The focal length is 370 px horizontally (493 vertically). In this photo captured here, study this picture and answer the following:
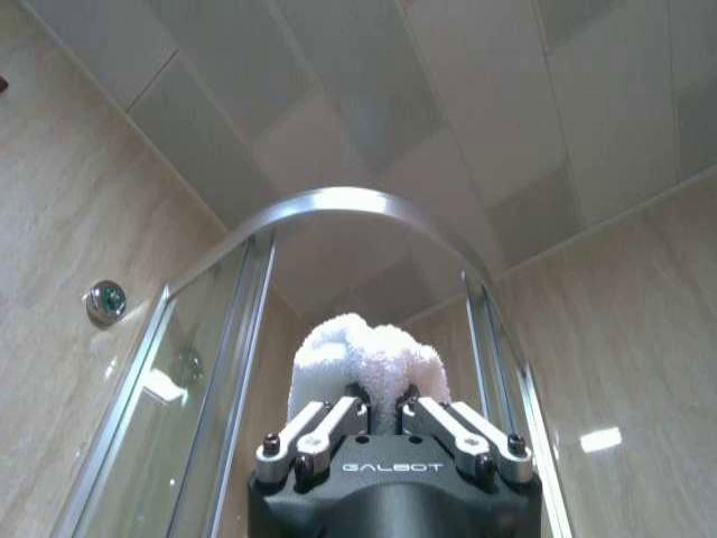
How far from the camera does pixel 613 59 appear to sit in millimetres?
1011

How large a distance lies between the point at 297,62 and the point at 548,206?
921 millimetres

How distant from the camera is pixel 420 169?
1.252m

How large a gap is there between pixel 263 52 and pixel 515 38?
73.3 cm

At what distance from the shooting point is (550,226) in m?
1.319

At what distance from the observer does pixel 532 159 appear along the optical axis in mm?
1191

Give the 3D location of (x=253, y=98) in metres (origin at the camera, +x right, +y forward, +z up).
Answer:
(-0.352, 1.182, 0.435)

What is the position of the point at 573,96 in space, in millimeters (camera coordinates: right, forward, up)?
(627, 1074, 400)

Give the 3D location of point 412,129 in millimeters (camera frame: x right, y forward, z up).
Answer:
(165, 1180, 357)

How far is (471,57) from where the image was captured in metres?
1.048

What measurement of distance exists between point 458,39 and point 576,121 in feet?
1.378

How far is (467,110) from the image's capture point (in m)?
1.127

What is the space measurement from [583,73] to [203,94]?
1.168 metres

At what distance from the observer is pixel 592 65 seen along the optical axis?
102.6cm

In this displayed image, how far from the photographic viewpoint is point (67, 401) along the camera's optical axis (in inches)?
34.40

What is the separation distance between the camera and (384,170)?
127.0 cm

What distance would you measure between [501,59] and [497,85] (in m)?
0.056

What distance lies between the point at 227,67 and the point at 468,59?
28.97 inches
